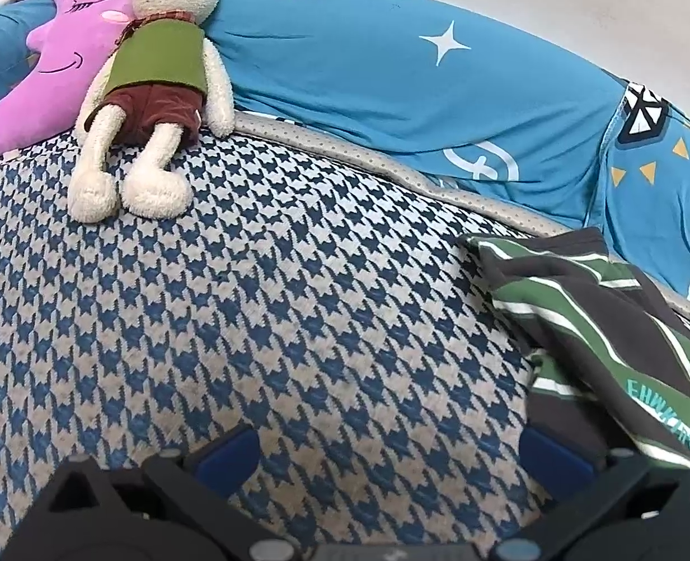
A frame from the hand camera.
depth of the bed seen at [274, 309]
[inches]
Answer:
10.2
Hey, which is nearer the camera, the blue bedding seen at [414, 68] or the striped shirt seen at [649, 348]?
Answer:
striped shirt
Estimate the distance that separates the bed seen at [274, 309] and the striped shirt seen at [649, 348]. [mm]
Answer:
275
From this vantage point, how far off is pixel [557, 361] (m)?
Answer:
0.238
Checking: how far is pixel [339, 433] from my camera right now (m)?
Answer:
0.205
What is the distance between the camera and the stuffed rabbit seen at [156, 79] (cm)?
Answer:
32.7
